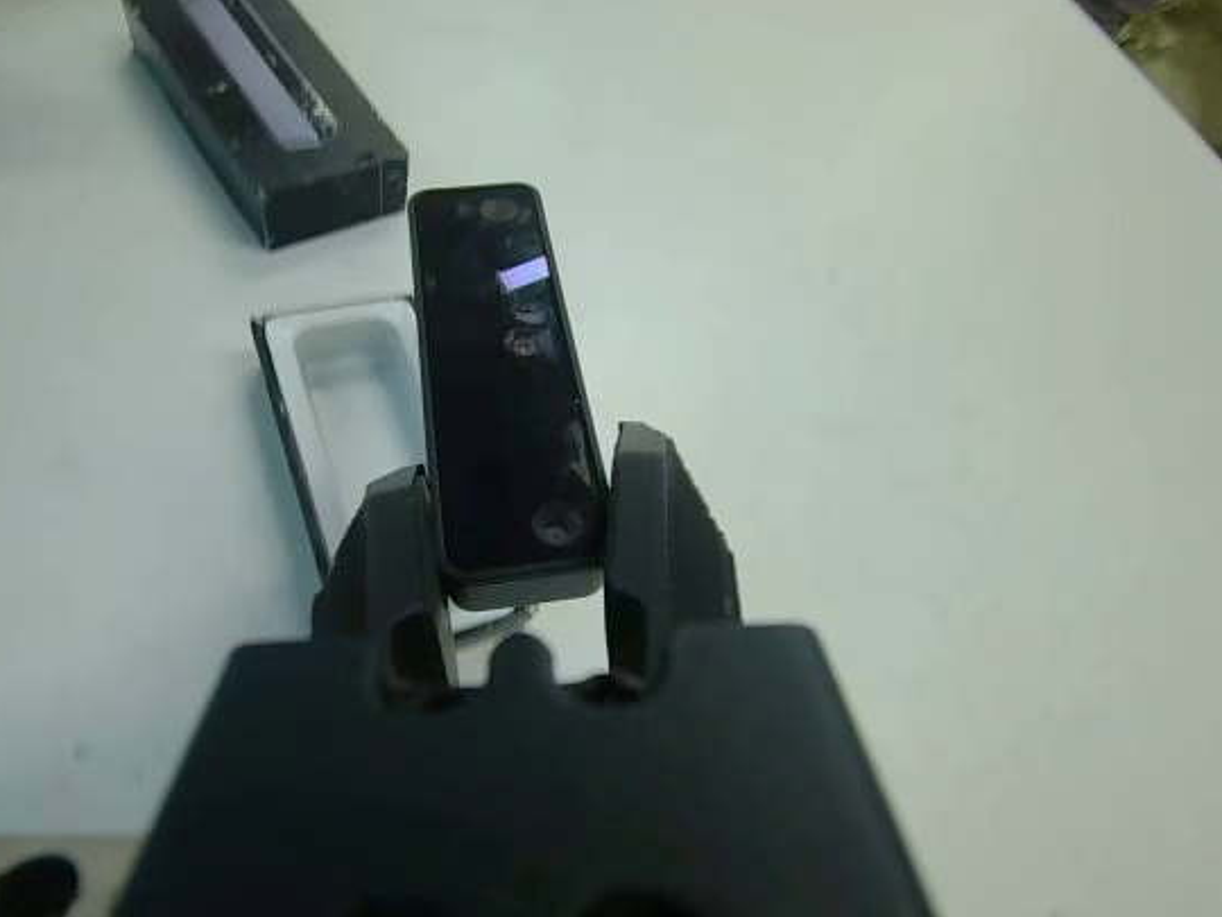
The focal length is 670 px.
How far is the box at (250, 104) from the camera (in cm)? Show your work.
Real size ≈ 5.6 cm
Opposite edges: (194, 142), (328, 53)
Size in pixels = √((328 - 194)² + (142 - 53)²) = 161 px
Distance = focal length · real size / size in pixels = 670 · 5.6 / 161 = 23.3 cm
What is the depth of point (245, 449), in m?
0.19
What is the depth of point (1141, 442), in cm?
28.6
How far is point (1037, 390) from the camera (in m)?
0.28
